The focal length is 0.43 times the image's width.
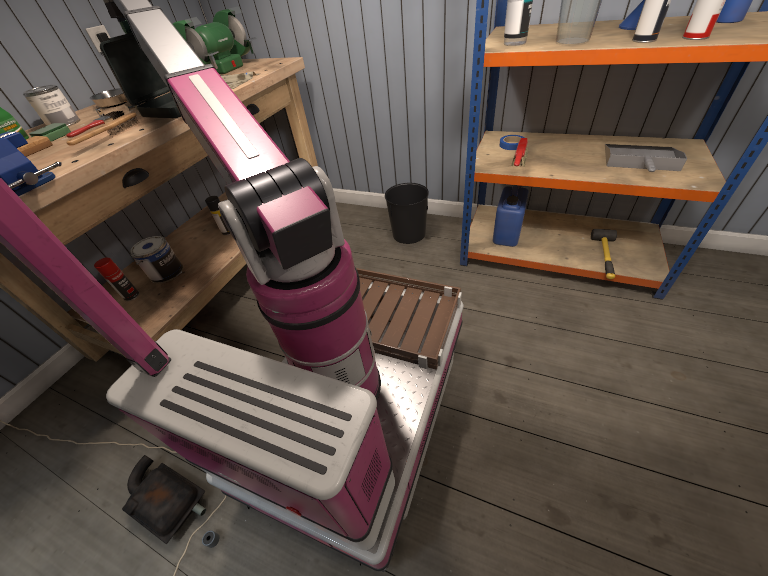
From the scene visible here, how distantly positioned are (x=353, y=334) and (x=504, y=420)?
75.3 centimetres

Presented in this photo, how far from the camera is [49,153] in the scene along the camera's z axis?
43.10 inches

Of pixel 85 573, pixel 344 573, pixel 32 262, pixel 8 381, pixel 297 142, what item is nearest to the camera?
pixel 32 262

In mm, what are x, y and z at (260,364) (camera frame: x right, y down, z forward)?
(-232, 144, 653)

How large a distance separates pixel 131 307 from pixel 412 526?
1.403 metres

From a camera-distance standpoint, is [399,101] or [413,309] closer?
[413,309]

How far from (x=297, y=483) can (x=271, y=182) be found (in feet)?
1.530

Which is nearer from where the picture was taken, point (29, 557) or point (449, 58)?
point (29, 557)

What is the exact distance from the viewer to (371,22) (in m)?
1.617

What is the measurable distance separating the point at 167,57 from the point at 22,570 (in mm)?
1531

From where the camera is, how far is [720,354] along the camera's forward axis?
1.321m

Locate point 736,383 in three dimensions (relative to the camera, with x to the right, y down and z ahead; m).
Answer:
(1.254, 0.340, 1.236)

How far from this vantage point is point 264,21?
1.794m

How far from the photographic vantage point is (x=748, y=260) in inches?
64.79

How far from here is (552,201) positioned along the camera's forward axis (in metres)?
1.875

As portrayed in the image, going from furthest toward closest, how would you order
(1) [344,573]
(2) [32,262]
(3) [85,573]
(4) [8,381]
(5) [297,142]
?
(5) [297,142] → (4) [8,381] → (3) [85,573] → (1) [344,573] → (2) [32,262]

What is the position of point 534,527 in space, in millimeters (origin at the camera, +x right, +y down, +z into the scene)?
(434, 690, 1001)

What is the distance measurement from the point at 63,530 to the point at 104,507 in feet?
0.396

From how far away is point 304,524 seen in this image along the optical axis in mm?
850

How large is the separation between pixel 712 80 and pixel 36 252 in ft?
6.759

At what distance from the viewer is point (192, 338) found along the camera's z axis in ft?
2.357

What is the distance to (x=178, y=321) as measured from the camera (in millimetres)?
1464

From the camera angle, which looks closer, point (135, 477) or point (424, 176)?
point (135, 477)
